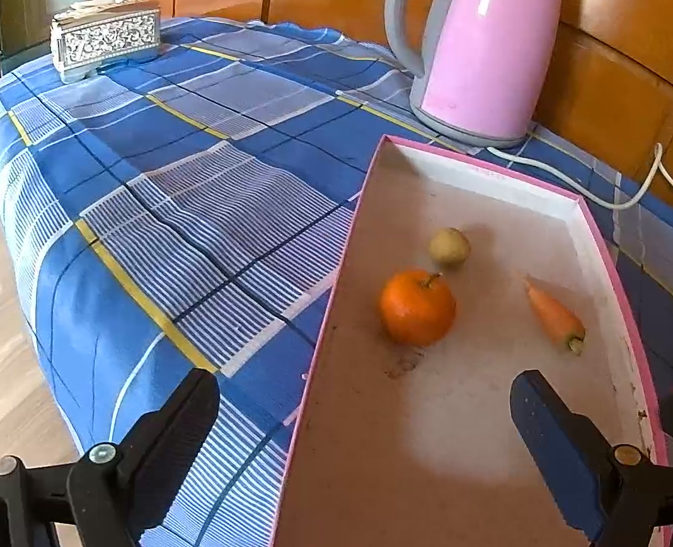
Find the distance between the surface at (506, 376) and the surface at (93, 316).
9.3 in

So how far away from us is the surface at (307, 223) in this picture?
10.3 in

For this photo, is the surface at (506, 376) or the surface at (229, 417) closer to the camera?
the surface at (229, 417)

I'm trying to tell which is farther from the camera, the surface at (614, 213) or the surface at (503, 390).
the surface at (614, 213)

